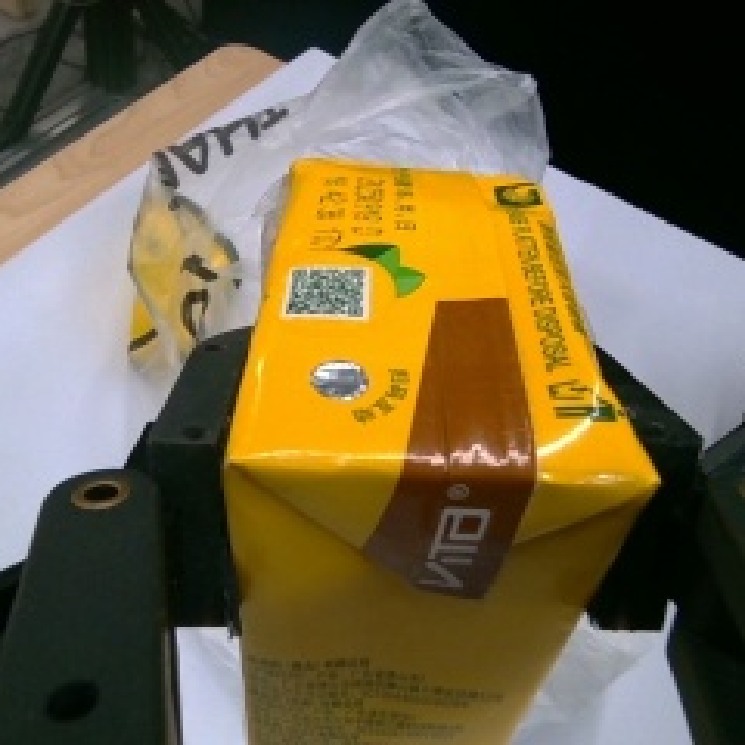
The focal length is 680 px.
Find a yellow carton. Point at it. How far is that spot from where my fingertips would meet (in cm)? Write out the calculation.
Where the fingertips would meet: at (382, 385), depth ≈ 11.2 cm
Yellow carton: at (439, 479), depth ≈ 6.7 cm
Forward = object depth − fingertip depth = 6.7 − 11.2 = -4.5 cm
Right of the fingertips ≈ 0.2 cm
Down from the fingertips ≈ 0.9 cm
Straight-line distance = √(forward² + right² + down²) = √((-4.5)² + 0.2² + 0.9²) = 4.6 cm
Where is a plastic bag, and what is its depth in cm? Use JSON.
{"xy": [411, 103], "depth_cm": 38.3}
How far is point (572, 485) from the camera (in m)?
0.067
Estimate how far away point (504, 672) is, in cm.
8.9
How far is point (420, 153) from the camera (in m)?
0.390
